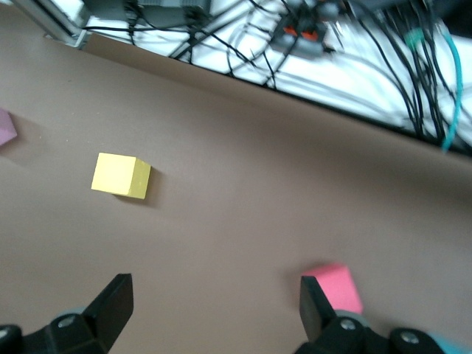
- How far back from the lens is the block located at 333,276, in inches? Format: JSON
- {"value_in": 15.4}
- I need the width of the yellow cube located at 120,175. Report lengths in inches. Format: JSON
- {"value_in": 3.3}
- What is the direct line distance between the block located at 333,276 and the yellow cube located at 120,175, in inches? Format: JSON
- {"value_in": 13.6}
